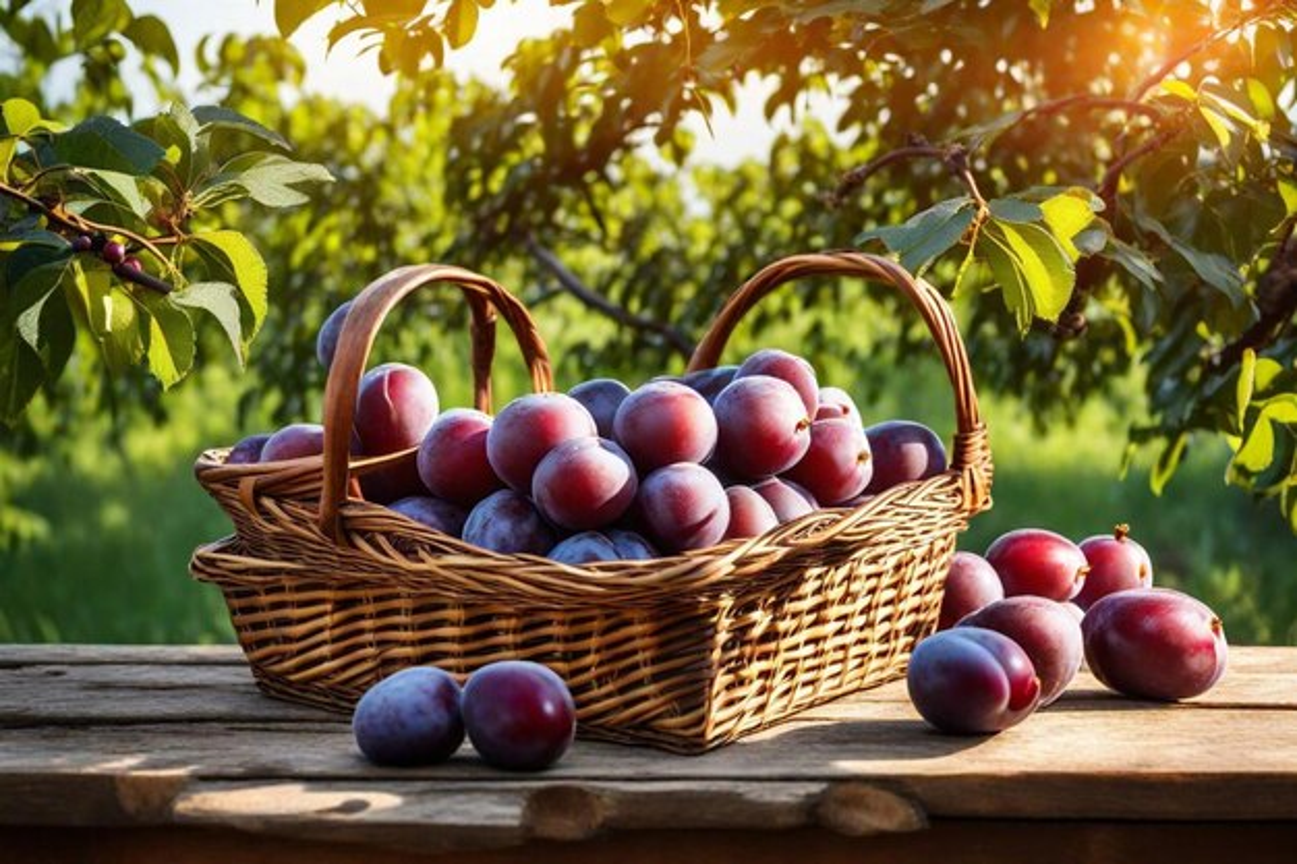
Not the length, the width: how wide is the dark purple plum at (1155,643)? No need to be exact. 0.05 meters, roughly.
Tell me which of the woven basket handle at (925,305) and the tree branch at (603,301) is more distant from the lens. That would be the tree branch.
How about the woven basket handle at (925,305), does it exceed 0.063 meters across? Yes
